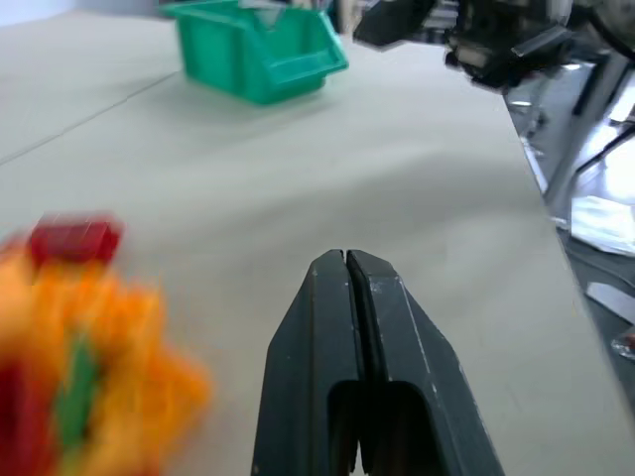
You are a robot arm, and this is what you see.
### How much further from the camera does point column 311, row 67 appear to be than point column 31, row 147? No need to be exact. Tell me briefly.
by 7 centimeters

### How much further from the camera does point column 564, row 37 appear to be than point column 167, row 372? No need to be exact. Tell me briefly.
by 9 centimeters

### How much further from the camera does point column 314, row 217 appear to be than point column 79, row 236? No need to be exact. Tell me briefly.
by 6 centimeters

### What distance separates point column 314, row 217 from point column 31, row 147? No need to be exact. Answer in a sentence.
That's roughly 26 centimeters.

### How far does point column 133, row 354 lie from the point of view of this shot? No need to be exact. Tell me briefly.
Maybe 13 centimeters.

